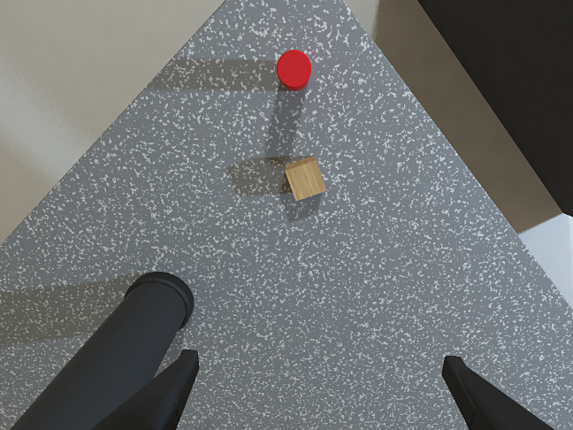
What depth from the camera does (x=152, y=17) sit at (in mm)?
1044

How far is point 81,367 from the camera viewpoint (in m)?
0.30

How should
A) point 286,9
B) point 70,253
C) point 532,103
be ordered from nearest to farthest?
point 286,9 < point 70,253 < point 532,103

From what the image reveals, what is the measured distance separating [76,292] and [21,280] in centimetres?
7.4

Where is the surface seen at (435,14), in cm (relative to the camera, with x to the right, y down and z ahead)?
(43.5, -58.4, 96.8)

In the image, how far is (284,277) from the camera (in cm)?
46.0

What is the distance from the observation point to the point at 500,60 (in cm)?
85.8

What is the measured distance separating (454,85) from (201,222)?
1000 millimetres

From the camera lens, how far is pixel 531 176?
1147 millimetres

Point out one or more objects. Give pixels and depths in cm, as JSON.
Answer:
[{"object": "cube", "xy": [305, 178], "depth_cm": 37.9}, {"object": "cylinder", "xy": [294, 70], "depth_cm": 30.1}]

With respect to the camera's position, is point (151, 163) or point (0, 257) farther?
point (0, 257)

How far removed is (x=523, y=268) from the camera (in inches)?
17.46

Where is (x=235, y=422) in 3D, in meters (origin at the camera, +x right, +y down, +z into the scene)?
(-0.081, 0.332, 0.545)

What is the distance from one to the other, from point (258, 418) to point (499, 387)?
37.5 cm

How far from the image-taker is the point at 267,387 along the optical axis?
0.52 m

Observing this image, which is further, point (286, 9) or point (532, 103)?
point (532, 103)

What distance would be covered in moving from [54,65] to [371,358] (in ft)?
4.13

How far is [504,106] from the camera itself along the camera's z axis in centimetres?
100.4
